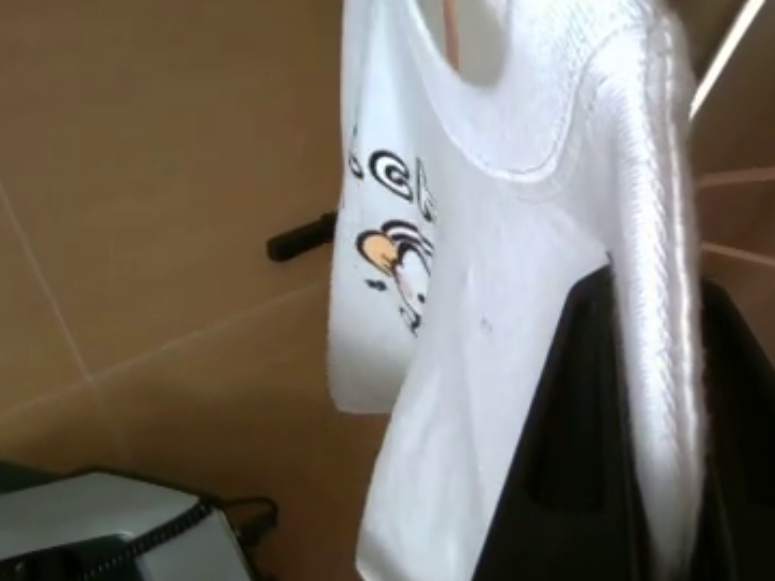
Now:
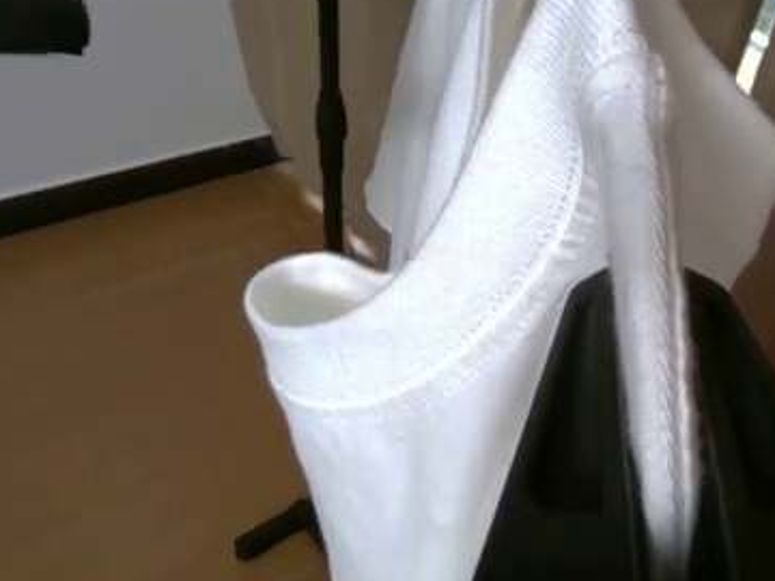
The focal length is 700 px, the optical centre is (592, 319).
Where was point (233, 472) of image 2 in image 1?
[264, 173]
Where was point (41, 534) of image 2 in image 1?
[82, 203]
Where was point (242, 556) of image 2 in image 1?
[273, 256]
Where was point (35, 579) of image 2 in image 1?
[80, 244]
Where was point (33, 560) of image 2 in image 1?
[76, 226]
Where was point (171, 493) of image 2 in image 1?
[204, 184]
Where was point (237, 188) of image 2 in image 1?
out of view
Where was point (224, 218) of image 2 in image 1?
out of view
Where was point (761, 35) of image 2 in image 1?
out of view
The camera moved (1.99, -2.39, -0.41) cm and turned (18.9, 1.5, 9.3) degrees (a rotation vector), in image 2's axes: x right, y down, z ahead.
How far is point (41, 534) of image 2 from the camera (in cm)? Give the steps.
In image 1: (82, 203)
Lens distortion: too large to triangulate
Depth ≈ 109.8 cm
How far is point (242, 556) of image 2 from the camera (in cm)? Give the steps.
In image 1: (273, 256)
Lens distortion: small
Without the rotation = (273, 256) rotated by (-18.9, -1.5, -9.3) degrees = (251, 548)
Disparity in x = 251 - 242 = 9 px, too small to triangulate
Depth ≈ 113.9 cm
